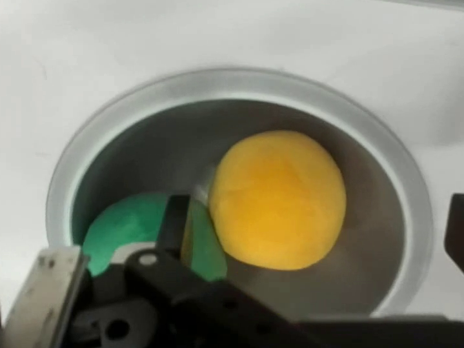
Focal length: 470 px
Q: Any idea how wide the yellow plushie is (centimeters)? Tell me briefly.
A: 5.6 centimeters, roughly.
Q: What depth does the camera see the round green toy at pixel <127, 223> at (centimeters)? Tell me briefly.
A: About 19.5 centimeters.
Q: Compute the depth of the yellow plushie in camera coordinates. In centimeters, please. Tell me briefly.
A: Somewhere near 18.9 centimeters.
